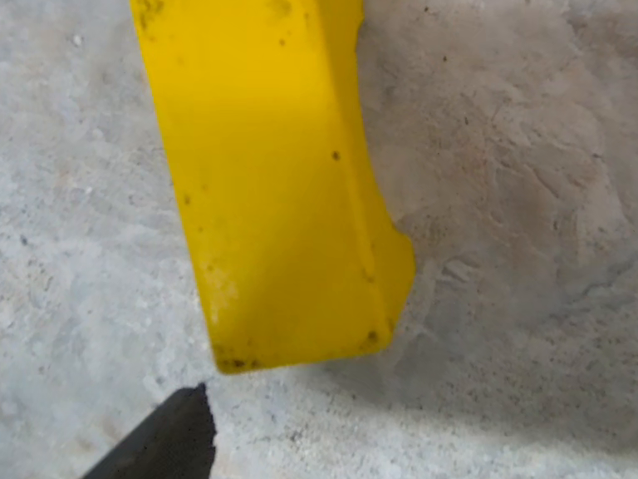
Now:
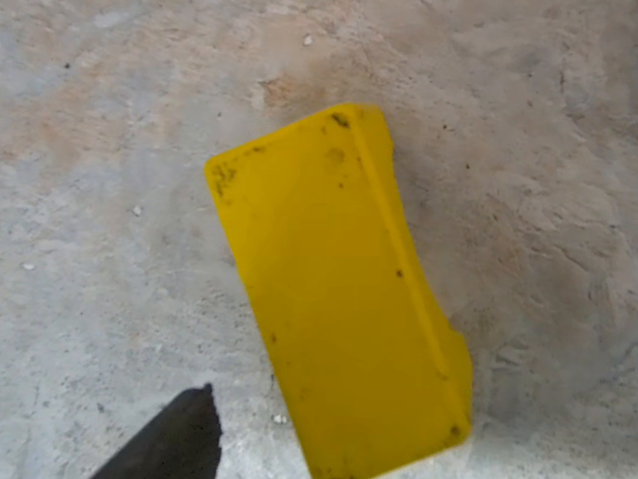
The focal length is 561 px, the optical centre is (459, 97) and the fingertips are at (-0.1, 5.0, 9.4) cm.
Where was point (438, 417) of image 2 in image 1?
[357, 318]
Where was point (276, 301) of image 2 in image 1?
[195, 158]
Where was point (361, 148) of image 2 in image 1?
[311, 3]
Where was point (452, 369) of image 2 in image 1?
[380, 271]
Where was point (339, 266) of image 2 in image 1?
[272, 135]
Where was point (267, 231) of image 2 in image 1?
[193, 79]
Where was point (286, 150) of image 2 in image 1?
out of view
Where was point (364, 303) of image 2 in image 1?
[293, 180]
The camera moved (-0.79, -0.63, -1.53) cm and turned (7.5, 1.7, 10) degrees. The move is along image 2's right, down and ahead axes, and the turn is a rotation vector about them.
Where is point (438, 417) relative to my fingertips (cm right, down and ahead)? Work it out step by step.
In image 1: (357, 318)
Lens distortion: small
Without the rotation = (357, 318) rotated by (-7.5, -1.7, -10) degrees = (382, 426)
Shift in x = 382 - 438 = -56 px
Pixels from centre = 382 - 459 = -77 px
Depth = (focal length * move right - pixels from centre * move ahead) / shift = (561 * (-0.79) - (-77) * (-1.53)) / (-56) = (-443.19 - 117.81) / (-56) = -561 / (-56) = 10.0 cm
Right of the camera: about -0.4 cm
Down from the camera: about 5.3 cm
From the fingertips = (right, down, depth) - fingertips = (-0.4, 5.3, 10.0) - (-0.1, 5.0, 9.4) = (-0.3, 0.3, 0.6) cm
If I closed now, would that point be between the fingertips? yes
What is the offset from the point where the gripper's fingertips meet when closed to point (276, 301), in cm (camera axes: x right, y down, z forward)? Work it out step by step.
In image 1: (195, 158)
Lens distortion: small
Without the rotation = (195, 158) rotated by (-7.5, -1.7, -10) degrees = (188, 284)
Shift in x = 188 - 276 = -88 px
Pixels from centre = 188 - 459 = -271 px
Depth = (focal length * move right - pixels from centre * move ahead) / shift = (561 * (-0.79) - (-271) * (-1.53)) / (-88) = (-443.19 - 414.63) / (-88) = -857.82 / (-88) = 9.7 cm
Right of the camera: about -3.2 cm
Down from the camera: about 3.3 cm
From the fingertips = (right, down, depth) - fingertips = (-3.2, 3.3, 9.7) - (-0.1, 5.0, 9.4) = (-3.1, -1.7, 0.3) cm
If I closed now, would that point be between the fingertips? maybe
